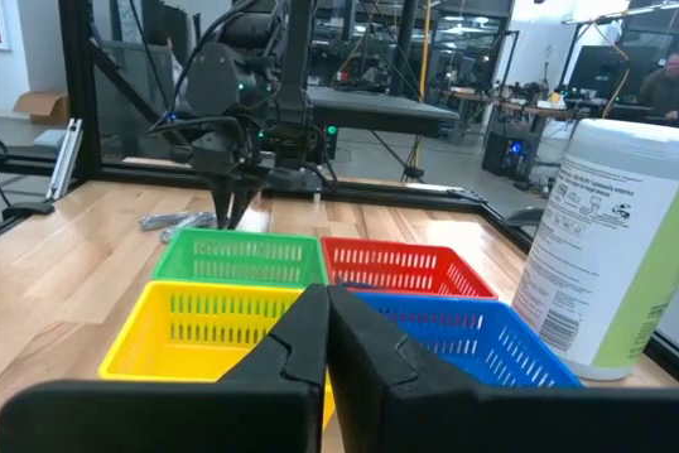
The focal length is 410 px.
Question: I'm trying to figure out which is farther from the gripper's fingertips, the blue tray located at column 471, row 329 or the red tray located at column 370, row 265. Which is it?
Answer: The red tray

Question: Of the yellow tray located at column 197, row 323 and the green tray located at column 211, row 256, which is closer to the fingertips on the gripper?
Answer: The yellow tray

